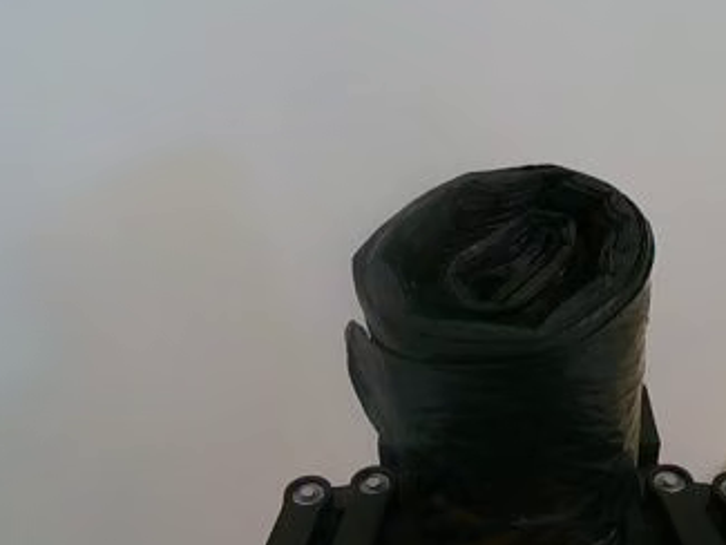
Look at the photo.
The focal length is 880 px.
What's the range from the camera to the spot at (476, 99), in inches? It's about 10.7 in away.
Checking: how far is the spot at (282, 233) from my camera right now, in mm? About 262 mm from the camera.
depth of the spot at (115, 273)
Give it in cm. I'd say 23.9 cm.
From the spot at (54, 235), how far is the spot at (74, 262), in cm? Close to 0.8 cm.
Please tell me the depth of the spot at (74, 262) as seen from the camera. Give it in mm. 233 mm from the camera.
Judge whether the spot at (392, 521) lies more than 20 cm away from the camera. no
